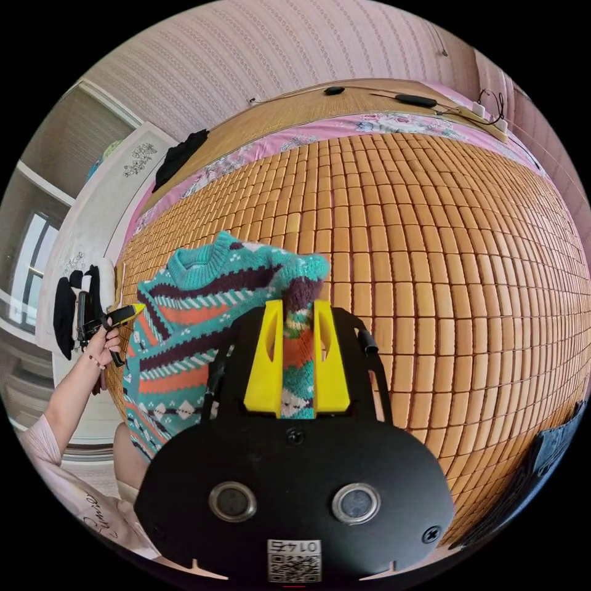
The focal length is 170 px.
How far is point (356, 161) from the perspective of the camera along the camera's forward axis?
0.817 ft

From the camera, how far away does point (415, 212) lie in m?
0.19

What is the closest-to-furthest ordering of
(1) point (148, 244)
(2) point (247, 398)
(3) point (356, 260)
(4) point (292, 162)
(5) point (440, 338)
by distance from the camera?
(2) point (247, 398), (5) point (440, 338), (3) point (356, 260), (4) point (292, 162), (1) point (148, 244)

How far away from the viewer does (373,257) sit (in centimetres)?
19.6

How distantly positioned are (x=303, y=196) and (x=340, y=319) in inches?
10.10

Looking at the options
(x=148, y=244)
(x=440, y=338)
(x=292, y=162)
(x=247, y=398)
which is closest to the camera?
(x=247, y=398)

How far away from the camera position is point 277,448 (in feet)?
0.13

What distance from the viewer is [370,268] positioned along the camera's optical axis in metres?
0.19

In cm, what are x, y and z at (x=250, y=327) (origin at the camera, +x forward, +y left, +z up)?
(9.2, 2.5, -1.4)

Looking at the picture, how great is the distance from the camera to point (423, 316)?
159 millimetres

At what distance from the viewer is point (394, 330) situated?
0.17 meters

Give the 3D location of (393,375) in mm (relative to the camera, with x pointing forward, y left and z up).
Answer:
(156, -101, -77)

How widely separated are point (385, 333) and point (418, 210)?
0.18 meters

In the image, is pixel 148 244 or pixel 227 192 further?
pixel 148 244

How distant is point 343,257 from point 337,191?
12.5 centimetres

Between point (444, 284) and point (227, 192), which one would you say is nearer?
point (444, 284)

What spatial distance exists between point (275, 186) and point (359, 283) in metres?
0.26

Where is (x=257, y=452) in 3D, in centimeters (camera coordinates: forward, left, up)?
(3.9, 1.2, -4.5)

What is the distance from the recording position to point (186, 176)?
59.2 cm

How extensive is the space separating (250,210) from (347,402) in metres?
0.34

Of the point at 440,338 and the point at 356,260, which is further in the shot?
the point at 356,260

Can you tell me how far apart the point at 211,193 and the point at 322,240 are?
39.9 cm

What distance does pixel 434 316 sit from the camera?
0.502 ft
